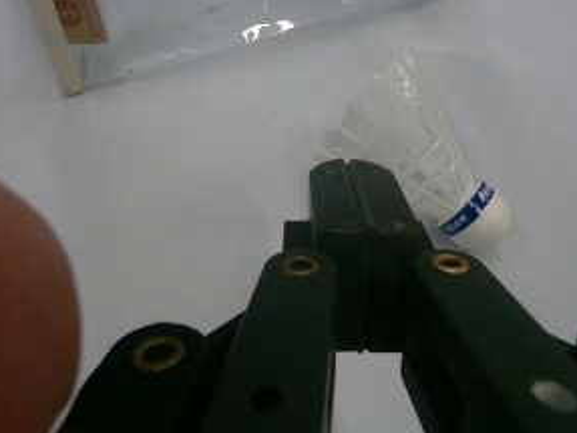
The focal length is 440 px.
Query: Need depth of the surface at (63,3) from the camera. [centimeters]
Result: 19.6
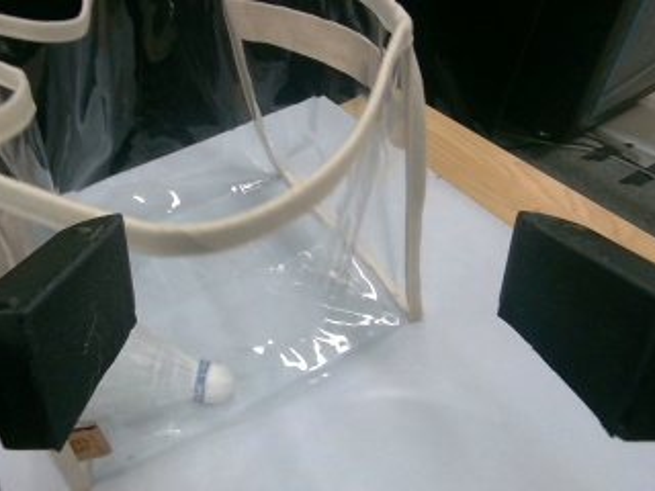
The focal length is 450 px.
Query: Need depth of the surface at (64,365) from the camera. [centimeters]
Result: 6.8
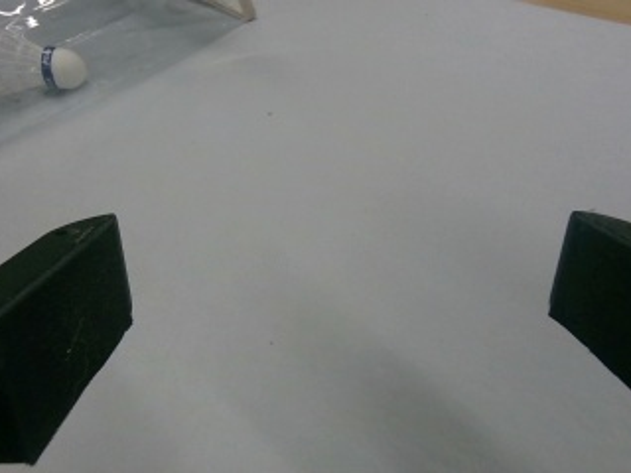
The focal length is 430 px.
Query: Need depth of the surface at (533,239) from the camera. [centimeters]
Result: 17.9
